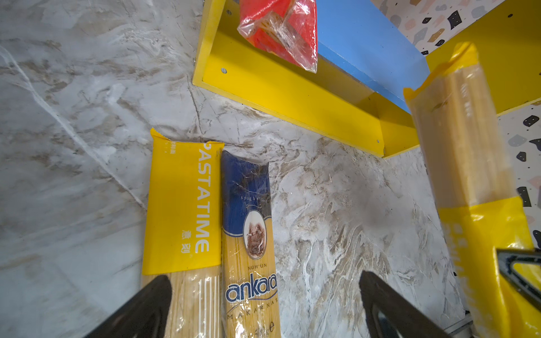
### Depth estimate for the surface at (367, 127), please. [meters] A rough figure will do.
approximately 0.50 m

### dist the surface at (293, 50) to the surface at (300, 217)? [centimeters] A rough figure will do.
approximately 23 cm

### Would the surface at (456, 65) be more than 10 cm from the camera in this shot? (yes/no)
yes

